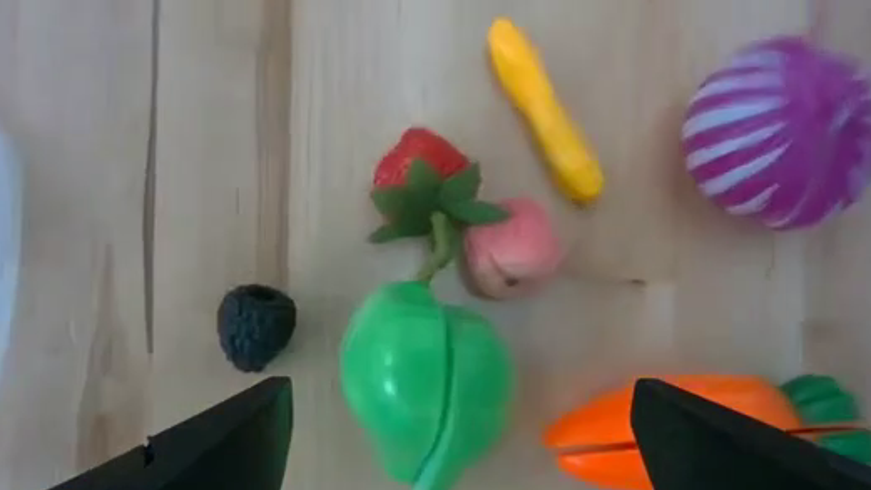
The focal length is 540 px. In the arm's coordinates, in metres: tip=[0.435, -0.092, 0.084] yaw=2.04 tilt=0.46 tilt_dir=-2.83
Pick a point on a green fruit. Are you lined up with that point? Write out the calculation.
Green fruit: pixel (425, 388)
Spot straight below the gripper: (450, 394)
Gap right in the image: about -0.006 m
Gap up in the image: about 0.002 m
Image right, in the arm's axes = (cos(yaw), sin(yaw)) = (cos(2.04), sin(2.04)) = (-0.452, 0.892)
Image up, in the arm's axes = (-sin(yaw), cos(yaw)) = (-0.892, -0.452)
Move = gap right * image right + gap up * image up = -0.006 * (-0.452, 0.892) + 0.002 * (-0.892, -0.452) = (0.001, -0.006) m
New position = tip + move = (0.435, -0.092) + (0.001, -0.006) = (0.436, -0.098) m
Length of the move = sqrt(0.001^2 + (-0.006)^2) = 0.006 m
Lined up (within 0.02 m)? 0.006 < 0.02, so yes
